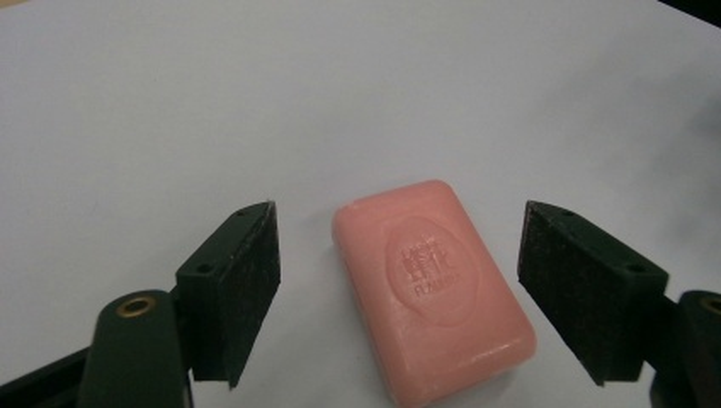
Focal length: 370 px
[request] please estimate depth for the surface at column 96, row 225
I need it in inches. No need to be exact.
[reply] ~7 in
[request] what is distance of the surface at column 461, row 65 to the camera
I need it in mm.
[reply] ~238 mm
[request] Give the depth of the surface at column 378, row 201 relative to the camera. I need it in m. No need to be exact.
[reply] ~0.15 m
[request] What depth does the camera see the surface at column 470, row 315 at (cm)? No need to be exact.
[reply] ~12 cm
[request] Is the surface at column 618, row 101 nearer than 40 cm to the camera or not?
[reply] Yep
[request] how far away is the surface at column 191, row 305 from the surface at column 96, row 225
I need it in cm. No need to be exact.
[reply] ~13 cm
